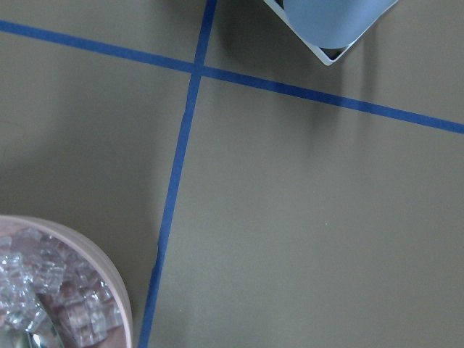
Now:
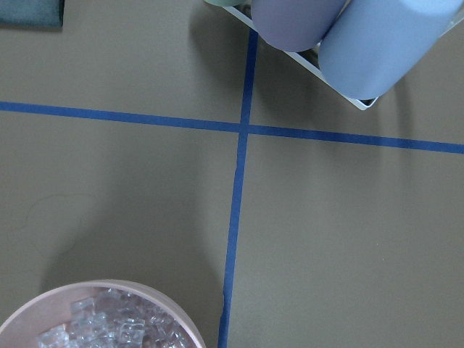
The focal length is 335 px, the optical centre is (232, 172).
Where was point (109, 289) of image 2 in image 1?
[28, 229]
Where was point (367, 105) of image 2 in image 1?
[332, 59]
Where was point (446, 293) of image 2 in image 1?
[384, 263]
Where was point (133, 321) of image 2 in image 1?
[53, 265]
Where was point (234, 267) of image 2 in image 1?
[172, 218]
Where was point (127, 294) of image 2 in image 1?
[49, 236]
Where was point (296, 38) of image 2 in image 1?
out of view
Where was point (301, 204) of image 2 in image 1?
[250, 159]
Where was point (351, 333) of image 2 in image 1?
[285, 294]
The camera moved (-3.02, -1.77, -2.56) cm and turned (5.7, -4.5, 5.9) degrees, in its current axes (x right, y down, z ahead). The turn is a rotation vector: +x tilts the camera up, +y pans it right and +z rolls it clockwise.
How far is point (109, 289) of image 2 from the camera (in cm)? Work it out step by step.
In image 1: (28, 229)
Lens distortion: small
With the camera's turn undone = (28, 229) rotated by (-5.7, 4.5, -5.9) degrees = (66, 280)
Disparity in x = 66 - 109 = -43 px
Pixels from centre = 66 - 232 = -166 px
Depth = (focal length * move right - pixels from centre * move ahead) / disparity = (335 * (-3.02) - (-166) * (-2.56)) / (-43) = (-1011.7 - 424.96) / (-43) = -1436.66 / (-43) = 33.4 cm
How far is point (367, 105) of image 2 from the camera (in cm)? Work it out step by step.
In image 1: (332, 59)
Lens distortion: small
With the camera's turn undone = (332, 59) rotated by (-5.7, 4.5, -5.9) degrees = (347, 82)
Disparity in y = 82 - 105 = -23 px
Pixels from centre = 82 - 172 = -90 px
Depth = (focal length * move down - pixels from centre * move ahead) / disparity = (335 * (-1.77) - (-90) * (-2.56)) / (-23) = (-592.95 - 230.4) / (-23) = -823.35 / (-23) = 35.8 cm
